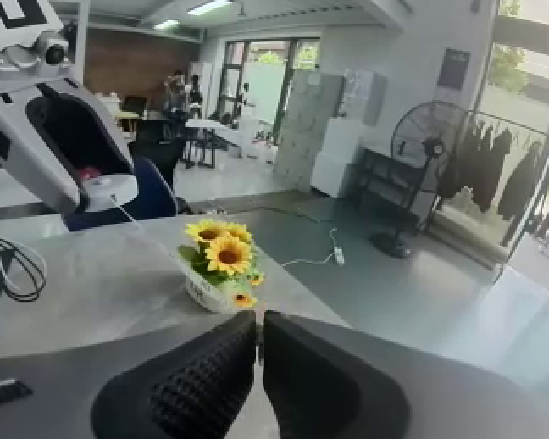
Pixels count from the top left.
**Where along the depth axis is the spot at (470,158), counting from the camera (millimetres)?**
2298

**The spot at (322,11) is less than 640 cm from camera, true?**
yes

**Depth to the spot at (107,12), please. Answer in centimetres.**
373.0

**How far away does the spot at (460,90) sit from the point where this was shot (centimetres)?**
228.2

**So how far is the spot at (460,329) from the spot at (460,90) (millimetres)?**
2443

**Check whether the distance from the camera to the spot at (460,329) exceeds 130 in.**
no

